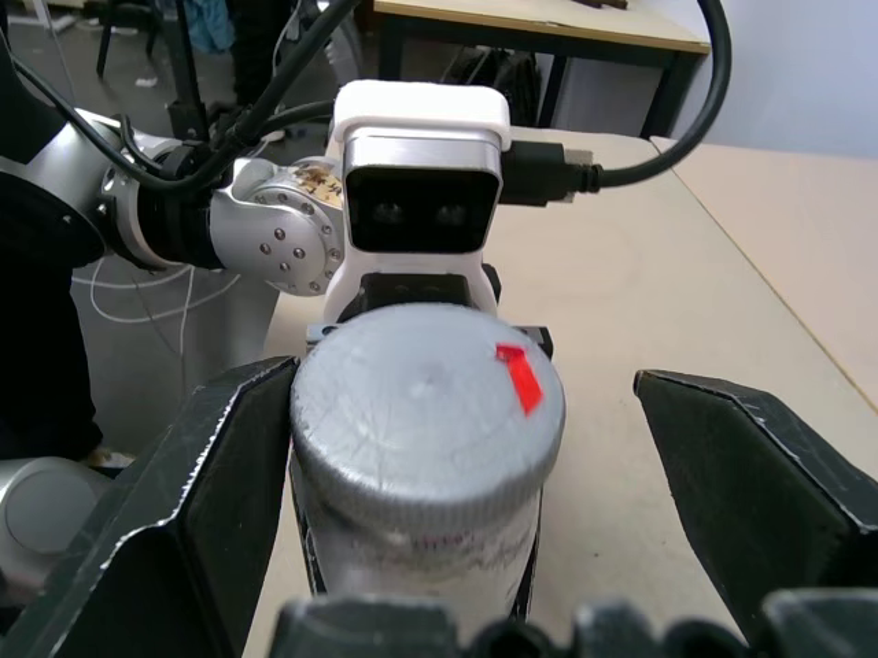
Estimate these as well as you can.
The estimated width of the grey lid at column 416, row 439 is 4.4 centimeters.
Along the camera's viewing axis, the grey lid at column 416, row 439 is 8.1 centimeters out.
